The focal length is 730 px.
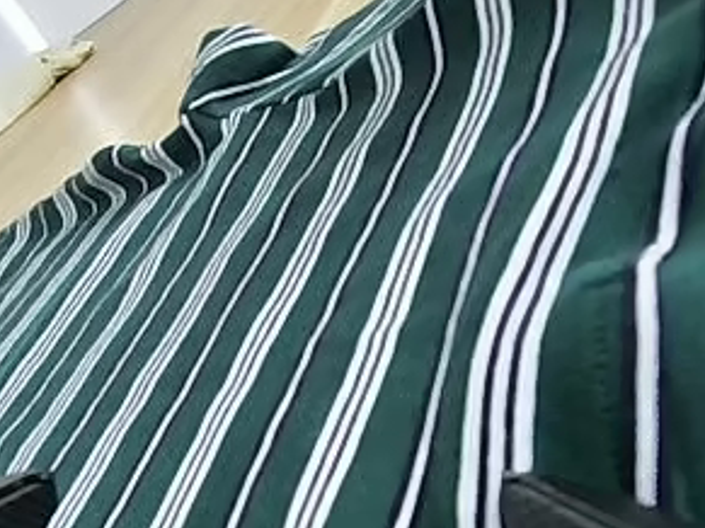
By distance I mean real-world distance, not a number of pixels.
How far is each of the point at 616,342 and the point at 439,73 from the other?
14.7cm

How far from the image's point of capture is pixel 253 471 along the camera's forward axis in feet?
0.49

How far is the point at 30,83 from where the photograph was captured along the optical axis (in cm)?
72.6

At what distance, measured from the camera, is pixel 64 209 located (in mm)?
394

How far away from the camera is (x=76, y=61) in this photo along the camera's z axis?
2.422 ft

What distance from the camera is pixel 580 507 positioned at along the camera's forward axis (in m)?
0.08

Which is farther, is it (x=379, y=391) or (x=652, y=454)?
(x=379, y=391)

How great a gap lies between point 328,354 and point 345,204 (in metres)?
0.07

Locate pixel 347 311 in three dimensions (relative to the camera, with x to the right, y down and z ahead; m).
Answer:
(-0.001, 0.012, 0.183)

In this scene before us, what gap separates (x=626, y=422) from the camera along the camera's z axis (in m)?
0.12

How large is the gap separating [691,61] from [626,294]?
3.01 inches

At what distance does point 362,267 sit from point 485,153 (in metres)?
0.04

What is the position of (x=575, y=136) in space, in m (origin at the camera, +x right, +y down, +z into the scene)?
(0.051, -0.028, 0.188)

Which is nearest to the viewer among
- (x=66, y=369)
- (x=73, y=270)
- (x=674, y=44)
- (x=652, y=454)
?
(x=652, y=454)

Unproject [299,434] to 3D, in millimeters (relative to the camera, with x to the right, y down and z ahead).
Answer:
(-11, 36, 151)

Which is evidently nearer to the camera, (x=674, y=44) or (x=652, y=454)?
(x=652, y=454)

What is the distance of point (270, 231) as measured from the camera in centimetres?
24.7

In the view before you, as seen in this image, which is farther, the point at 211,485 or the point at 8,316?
the point at 8,316

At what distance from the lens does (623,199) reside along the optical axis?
159 mm

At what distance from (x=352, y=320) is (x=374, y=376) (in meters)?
0.03

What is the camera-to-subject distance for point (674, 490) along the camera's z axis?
0.353ft

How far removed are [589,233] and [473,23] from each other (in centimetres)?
12.0

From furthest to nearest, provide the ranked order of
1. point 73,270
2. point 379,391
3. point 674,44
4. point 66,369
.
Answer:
point 73,270
point 66,369
point 674,44
point 379,391
